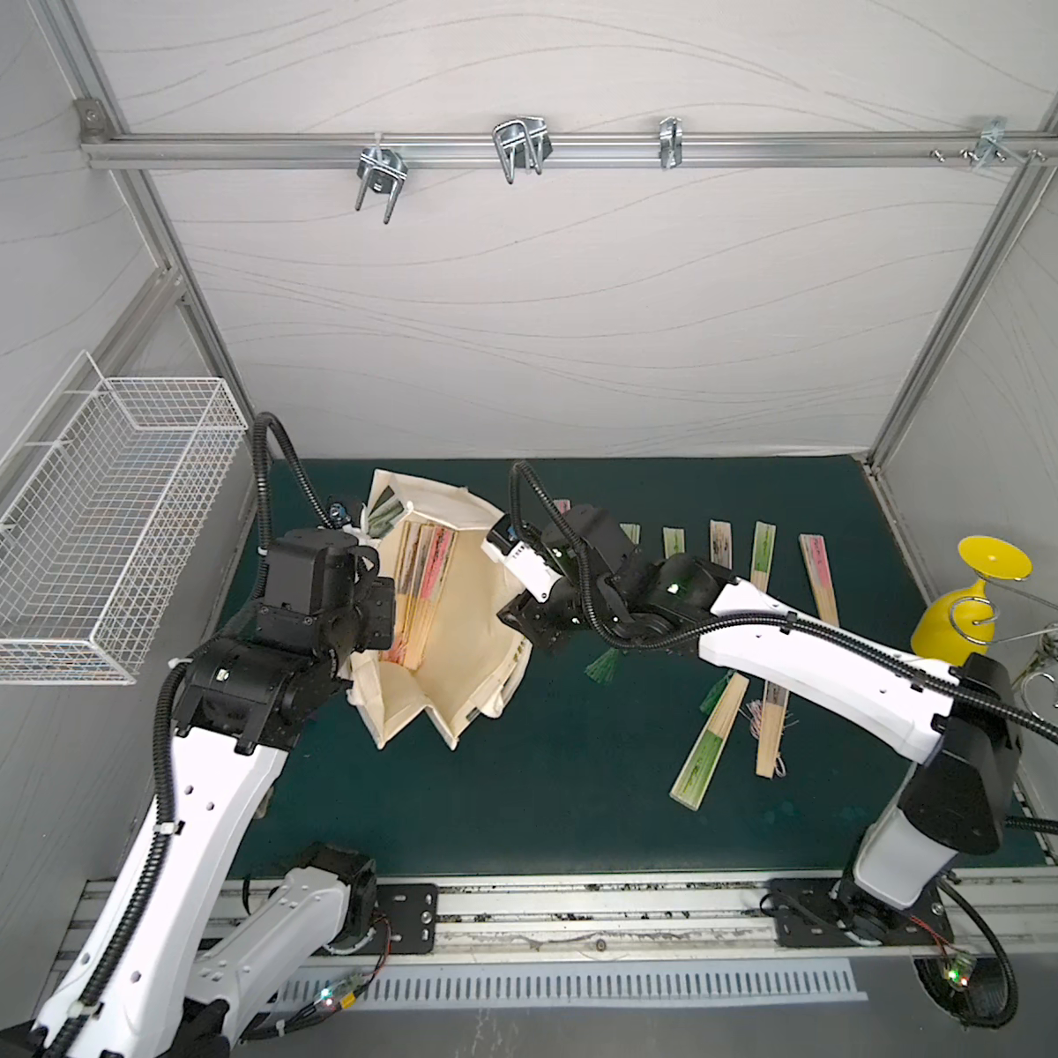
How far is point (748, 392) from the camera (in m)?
1.159
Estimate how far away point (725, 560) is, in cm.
108.7
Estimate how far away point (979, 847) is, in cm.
46.3
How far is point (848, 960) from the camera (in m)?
0.730
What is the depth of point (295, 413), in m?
1.189
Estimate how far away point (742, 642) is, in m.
0.507
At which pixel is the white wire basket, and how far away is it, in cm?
(148, 464), 79.2 cm
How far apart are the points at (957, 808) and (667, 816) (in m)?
0.454
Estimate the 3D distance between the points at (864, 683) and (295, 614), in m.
0.425
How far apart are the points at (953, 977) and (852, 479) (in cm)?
79.8
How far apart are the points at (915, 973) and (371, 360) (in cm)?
110.7
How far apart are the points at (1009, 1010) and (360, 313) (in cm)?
121.8
